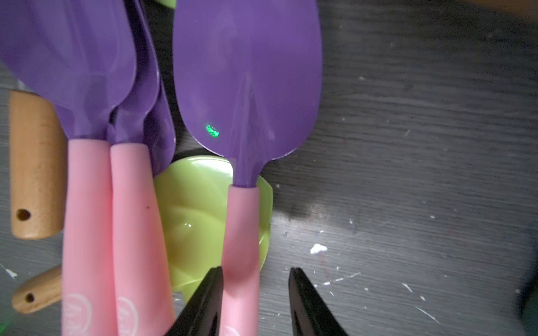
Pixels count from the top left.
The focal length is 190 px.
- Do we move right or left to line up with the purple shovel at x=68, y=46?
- Left
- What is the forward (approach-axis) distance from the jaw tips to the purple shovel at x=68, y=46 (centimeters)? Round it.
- 4 cm
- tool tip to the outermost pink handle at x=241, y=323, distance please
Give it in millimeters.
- 20 mm
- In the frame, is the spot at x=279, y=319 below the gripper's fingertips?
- Yes
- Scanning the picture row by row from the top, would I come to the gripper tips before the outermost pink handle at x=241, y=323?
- Yes
